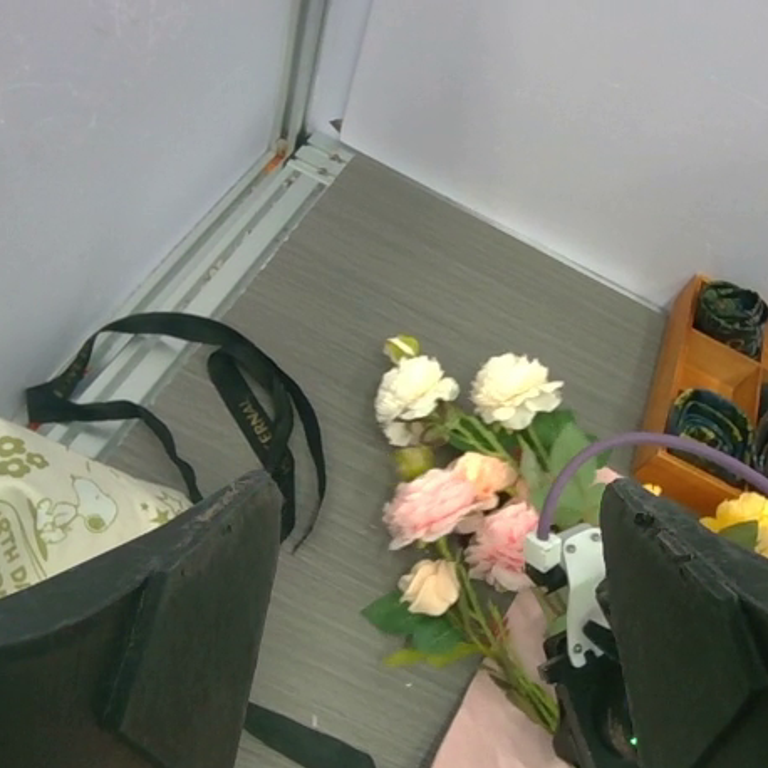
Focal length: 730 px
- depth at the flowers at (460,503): 522 mm.
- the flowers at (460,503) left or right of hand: Right.
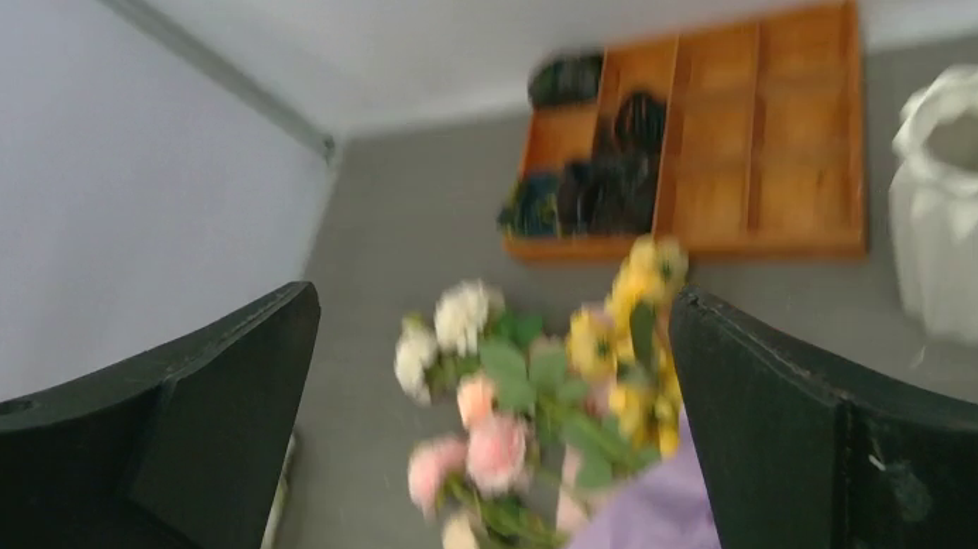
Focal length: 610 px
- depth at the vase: 314 mm.
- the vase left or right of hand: Right.
